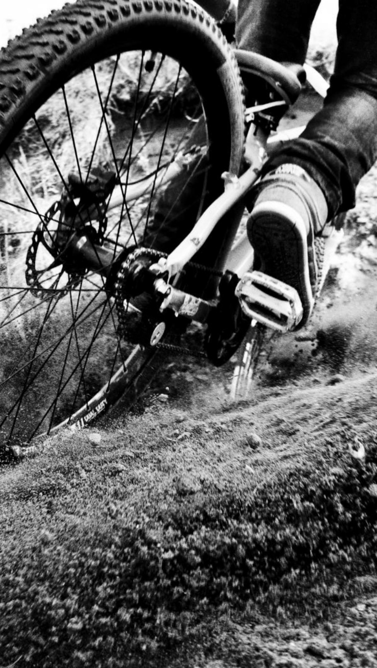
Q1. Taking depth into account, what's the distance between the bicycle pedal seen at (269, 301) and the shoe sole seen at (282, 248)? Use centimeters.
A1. 8.7

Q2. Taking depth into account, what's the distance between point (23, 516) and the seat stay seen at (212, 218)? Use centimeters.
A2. 50.6

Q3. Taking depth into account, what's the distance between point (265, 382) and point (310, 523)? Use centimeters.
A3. 47.3

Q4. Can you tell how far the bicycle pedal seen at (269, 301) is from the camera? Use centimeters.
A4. 112.6

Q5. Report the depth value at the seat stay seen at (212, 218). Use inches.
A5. 44.6

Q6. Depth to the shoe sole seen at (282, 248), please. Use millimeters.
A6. 1082

